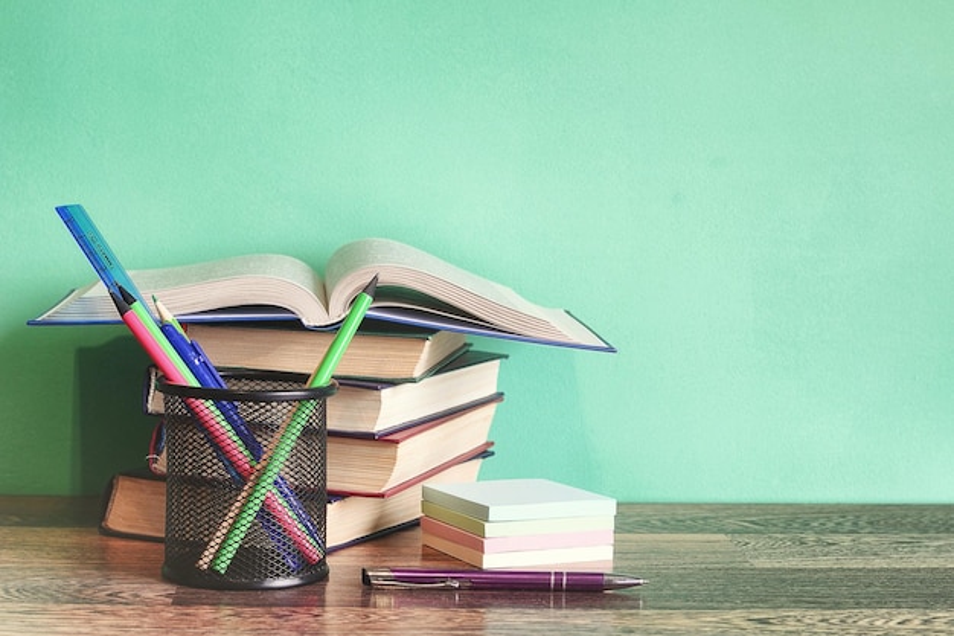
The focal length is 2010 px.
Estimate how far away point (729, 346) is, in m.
1.236
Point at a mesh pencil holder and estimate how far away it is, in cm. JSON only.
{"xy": [227, 472], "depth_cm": 97.7}
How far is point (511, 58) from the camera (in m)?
1.220
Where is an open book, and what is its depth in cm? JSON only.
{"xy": [336, 293], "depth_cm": 103.2}
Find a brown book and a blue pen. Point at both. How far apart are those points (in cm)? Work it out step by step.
Brown book: at (340, 522), depth ≈ 105.5 cm
Blue pen: at (226, 407), depth ≈ 97.9 cm
Difference in the image plane ≈ 8.1 cm
Depth difference = 105.5 - 97.9 = 7.6 cm
Distance = sqrt(difference in the image plane^2 + depth difference^2) = sqrt(8.1^2 + 7.6^2) = 11.1 cm
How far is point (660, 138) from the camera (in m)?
1.227
